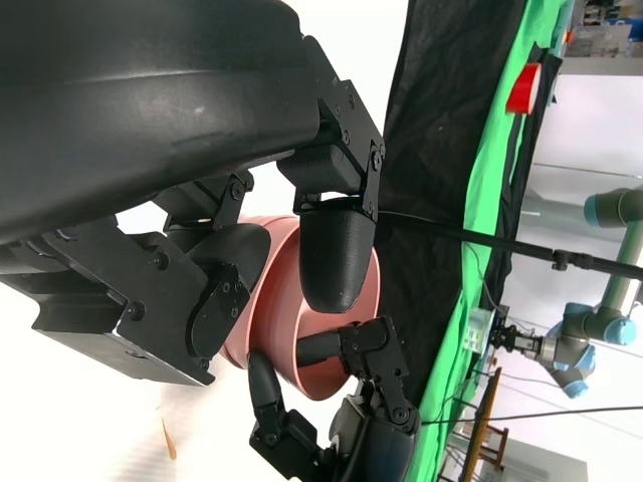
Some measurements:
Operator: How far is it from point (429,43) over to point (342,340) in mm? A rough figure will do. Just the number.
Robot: 761
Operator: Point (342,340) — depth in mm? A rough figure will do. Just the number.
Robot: 232
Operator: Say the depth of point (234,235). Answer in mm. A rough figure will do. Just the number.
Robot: 123
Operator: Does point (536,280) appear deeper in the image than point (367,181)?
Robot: Yes
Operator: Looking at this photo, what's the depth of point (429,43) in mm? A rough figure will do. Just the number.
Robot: 805
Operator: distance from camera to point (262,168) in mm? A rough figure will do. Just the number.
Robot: 351
